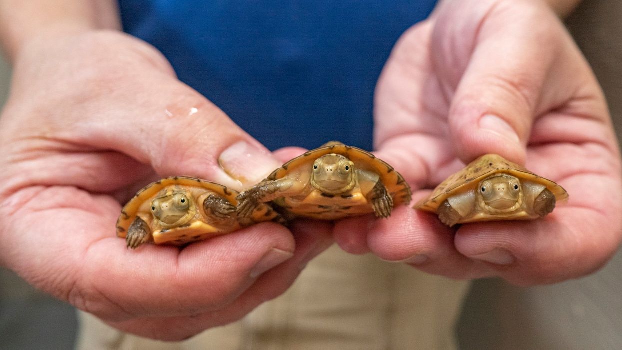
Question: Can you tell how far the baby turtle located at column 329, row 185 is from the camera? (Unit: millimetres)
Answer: About 105 millimetres.

